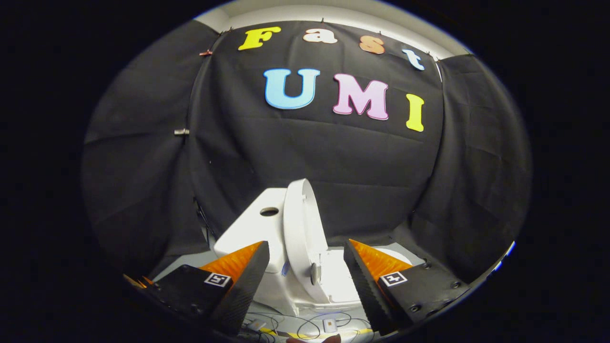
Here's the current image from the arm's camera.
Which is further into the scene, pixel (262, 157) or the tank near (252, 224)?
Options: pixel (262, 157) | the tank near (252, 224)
pixel (262, 157)
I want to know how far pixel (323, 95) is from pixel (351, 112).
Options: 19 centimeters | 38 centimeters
19 centimeters
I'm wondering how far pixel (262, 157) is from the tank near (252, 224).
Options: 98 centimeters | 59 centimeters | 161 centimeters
59 centimeters
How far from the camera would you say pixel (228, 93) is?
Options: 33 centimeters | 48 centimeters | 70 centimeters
70 centimeters
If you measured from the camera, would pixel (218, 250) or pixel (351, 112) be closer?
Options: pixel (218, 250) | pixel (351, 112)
pixel (218, 250)
